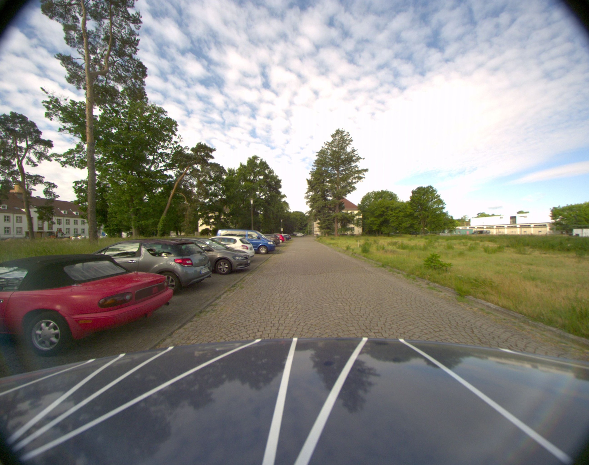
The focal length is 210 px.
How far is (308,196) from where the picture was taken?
205ft

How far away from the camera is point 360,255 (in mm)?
14325

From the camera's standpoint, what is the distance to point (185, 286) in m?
5.33

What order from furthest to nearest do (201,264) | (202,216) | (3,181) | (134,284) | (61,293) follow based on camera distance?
1. (202,216)
2. (3,181)
3. (201,264)
4. (134,284)
5. (61,293)

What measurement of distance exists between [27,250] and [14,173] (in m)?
43.5

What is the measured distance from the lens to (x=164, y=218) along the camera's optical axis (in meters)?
38.1

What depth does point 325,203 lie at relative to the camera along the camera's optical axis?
56349mm

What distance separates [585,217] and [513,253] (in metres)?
114

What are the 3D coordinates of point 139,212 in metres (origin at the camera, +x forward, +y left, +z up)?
(37.10, 28.08, 3.97)

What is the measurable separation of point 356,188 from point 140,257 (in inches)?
2097

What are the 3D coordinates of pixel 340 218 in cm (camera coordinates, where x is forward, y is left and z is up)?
(5357, -1168, 412)

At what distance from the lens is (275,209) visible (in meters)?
65.4

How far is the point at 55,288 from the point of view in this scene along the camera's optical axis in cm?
293

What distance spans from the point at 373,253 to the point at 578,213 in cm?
12272

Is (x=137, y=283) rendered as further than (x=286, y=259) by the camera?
No

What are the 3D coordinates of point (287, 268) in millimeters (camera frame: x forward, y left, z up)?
(9889, 412, -1618)

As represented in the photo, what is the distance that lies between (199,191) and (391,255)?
121ft

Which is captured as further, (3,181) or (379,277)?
(3,181)

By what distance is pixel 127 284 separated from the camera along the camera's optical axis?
147 inches

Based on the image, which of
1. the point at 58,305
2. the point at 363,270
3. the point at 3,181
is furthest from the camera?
the point at 3,181

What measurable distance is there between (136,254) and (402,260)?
11.6m

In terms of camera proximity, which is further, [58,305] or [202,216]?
[202,216]

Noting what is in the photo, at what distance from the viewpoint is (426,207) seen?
42898mm
